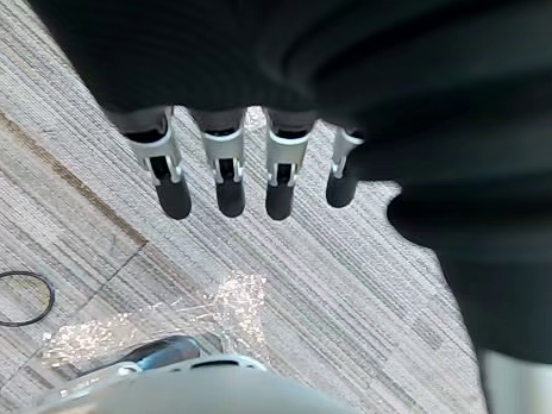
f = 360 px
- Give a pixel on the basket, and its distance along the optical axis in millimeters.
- I'd need a view that shows the basket, and this one doesn't.
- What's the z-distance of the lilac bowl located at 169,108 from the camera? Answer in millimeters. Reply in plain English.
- I don't see the lilac bowl anywhere in the frame.
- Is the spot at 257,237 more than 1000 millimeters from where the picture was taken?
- no
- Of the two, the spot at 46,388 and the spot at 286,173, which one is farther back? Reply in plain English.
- In terms of distance to the camera, between the spot at 46,388 and the spot at 286,173 the larger belongs to the spot at 46,388.
